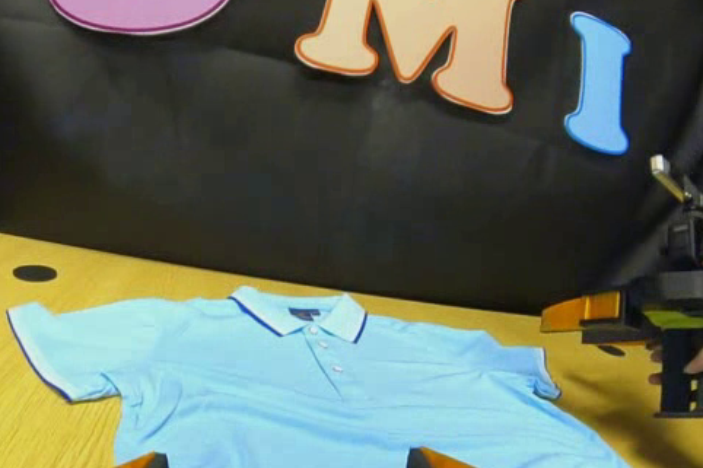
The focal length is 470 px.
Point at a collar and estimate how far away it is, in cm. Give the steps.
Pixel: (343, 322)
Opposite edges: (244, 309), (365, 319)
Span in the image = √((365 − 244)² + (319 − 309)²) = 121 px
Physical span ≈ 14.6 cm
Distance from the camera = focal length × physical span / span in the image = 470 × 14.6 / 121 = 56.7 cm
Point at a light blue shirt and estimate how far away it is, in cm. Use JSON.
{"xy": [290, 410], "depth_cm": 33.4}
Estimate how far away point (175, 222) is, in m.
0.60
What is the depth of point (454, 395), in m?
0.40
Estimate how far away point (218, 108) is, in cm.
55.9
